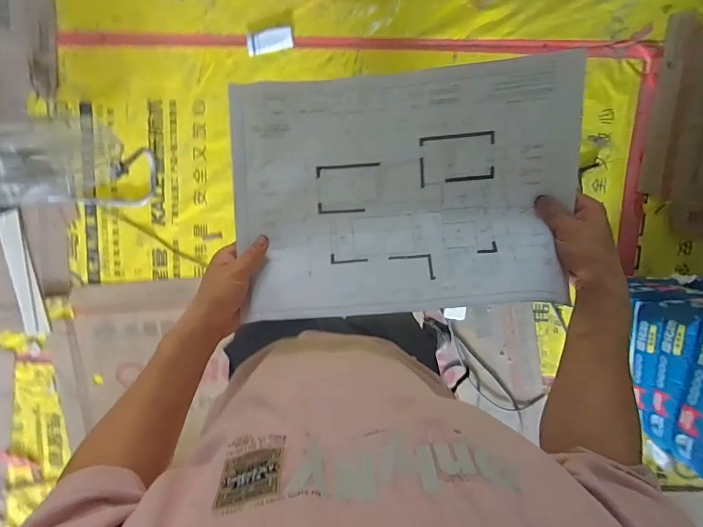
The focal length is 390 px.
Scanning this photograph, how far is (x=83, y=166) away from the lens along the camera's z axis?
1.36m

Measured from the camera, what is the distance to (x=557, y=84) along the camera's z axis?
0.43 metres

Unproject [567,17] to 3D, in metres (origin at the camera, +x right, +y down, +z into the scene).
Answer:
(0.681, -0.777, 1.230)

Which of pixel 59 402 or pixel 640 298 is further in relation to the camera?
pixel 59 402

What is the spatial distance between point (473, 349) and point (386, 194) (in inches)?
42.50

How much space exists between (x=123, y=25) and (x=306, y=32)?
622 millimetres

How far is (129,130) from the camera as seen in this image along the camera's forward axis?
133.5 centimetres

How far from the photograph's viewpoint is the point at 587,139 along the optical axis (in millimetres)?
1291

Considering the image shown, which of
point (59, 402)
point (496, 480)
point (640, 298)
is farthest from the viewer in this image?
point (59, 402)

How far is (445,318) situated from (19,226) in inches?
60.82

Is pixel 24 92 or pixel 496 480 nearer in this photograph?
pixel 496 480

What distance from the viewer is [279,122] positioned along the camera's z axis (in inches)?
18.96

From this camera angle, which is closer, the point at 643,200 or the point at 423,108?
the point at 423,108

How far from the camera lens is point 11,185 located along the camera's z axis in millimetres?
1047

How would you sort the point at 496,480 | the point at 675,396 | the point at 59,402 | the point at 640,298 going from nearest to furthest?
1. the point at 496,480
2. the point at 675,396
3. the point at 640,298
4. the point at 59,402

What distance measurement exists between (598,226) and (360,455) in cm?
36.8

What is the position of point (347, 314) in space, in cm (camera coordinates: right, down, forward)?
(-0.5, 6.1, 46.9)

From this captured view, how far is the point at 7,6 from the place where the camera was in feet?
4.27

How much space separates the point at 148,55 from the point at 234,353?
3.861 feet

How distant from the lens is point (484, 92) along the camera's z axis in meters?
0.45

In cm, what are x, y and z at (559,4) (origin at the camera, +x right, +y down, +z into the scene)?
(64.7, -80.6, 121.2)

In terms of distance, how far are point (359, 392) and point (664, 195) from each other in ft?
4.72

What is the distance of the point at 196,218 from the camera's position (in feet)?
4.58
